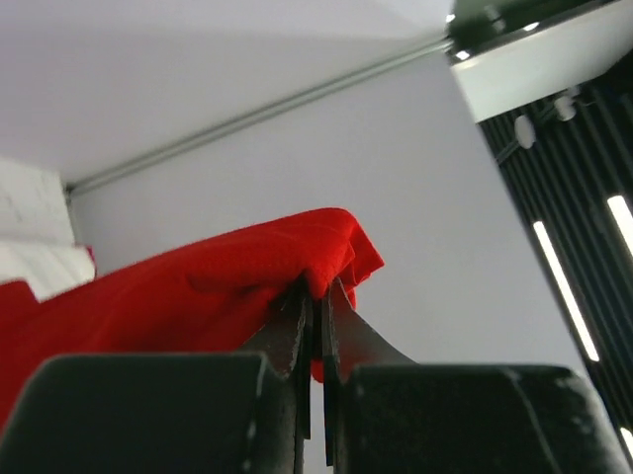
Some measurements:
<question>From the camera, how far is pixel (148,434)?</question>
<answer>Around 1.2 inches.</answer>
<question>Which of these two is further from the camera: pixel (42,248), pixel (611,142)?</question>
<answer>The farther one is pixel (611,142).</answer>
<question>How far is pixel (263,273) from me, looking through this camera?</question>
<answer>Somewhere near 5.4 inches.</answer>
